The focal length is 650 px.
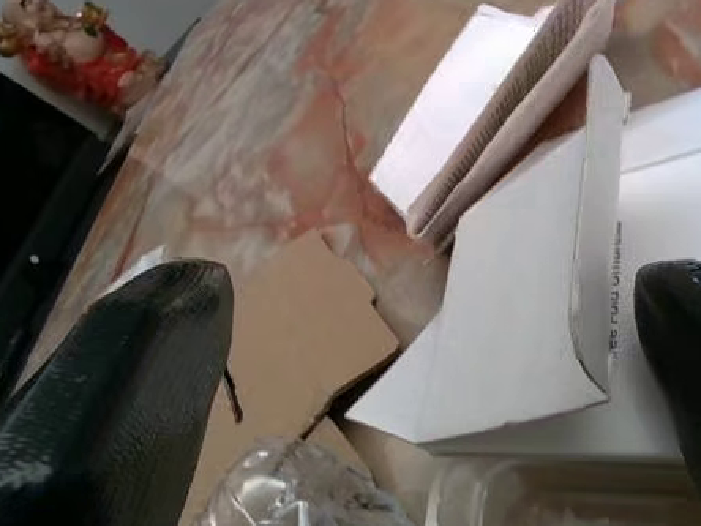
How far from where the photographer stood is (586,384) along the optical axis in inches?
3.37

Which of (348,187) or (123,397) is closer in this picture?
(123,397)

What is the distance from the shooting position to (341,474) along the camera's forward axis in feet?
0.535

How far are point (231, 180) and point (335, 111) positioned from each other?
102mm

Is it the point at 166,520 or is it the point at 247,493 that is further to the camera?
the point at 247,493

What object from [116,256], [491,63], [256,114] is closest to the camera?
[491,63]

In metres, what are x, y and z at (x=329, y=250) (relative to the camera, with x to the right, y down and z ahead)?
(-0.009, -0.006, 0.269)

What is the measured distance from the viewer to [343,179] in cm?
30.1

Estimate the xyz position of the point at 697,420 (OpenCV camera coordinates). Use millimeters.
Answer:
(45, 20, 81)

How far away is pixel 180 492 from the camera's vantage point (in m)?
0.083

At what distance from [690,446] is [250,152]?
36.8cm

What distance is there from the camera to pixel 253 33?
0.596 metres

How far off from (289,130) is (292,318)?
17.4 centimetres

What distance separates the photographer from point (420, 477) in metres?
0.169

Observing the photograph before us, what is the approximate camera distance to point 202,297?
0.296 feet

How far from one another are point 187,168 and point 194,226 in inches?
4.23

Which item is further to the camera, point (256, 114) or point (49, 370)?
point (256, 114)

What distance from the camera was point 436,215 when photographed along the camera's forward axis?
18.5 centimetres

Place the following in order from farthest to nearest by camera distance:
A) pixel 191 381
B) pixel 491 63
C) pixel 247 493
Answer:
1. pixel 491 63
2. pixel 247 493
3. pixel 191 381

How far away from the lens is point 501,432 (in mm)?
100

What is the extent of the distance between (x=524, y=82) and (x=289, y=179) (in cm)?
19.8

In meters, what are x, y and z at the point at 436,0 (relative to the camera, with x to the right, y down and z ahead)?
(0.045, -0.140, 0.331)

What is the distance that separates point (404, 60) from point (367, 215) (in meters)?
0.101
